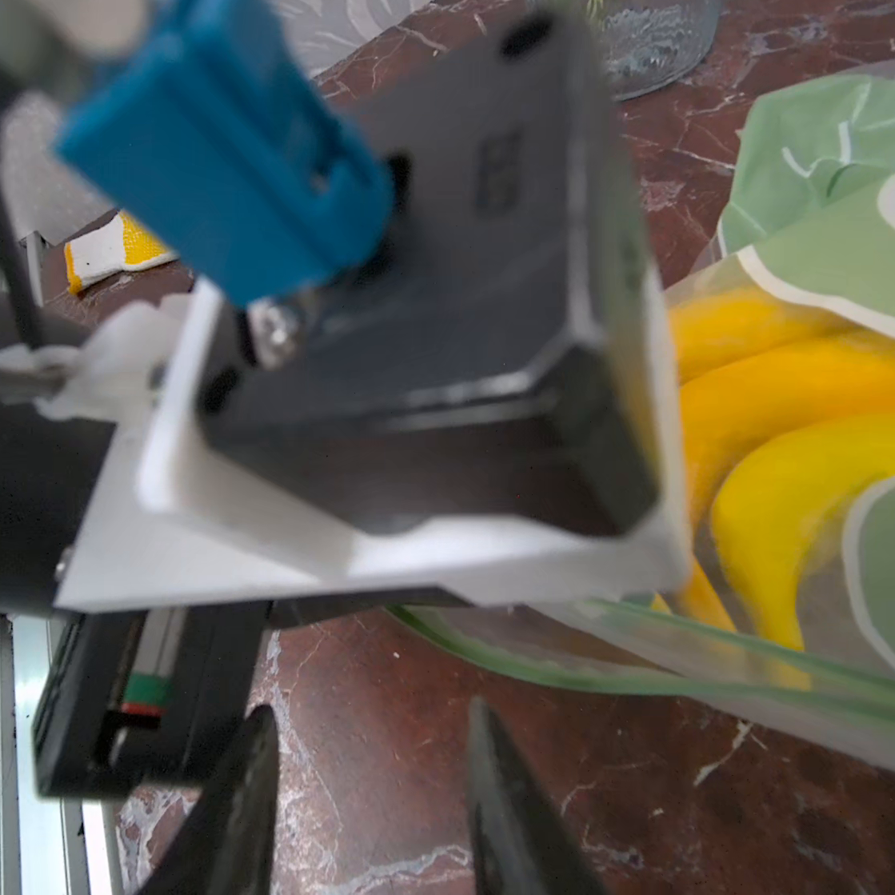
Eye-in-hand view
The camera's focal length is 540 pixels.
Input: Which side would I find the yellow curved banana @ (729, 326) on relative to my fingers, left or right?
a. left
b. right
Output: b
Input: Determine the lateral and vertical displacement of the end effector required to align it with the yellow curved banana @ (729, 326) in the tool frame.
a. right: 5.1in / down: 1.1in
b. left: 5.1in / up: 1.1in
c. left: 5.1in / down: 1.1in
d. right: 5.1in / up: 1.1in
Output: d
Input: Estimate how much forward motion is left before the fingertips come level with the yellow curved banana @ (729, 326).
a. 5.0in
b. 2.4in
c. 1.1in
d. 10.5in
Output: a
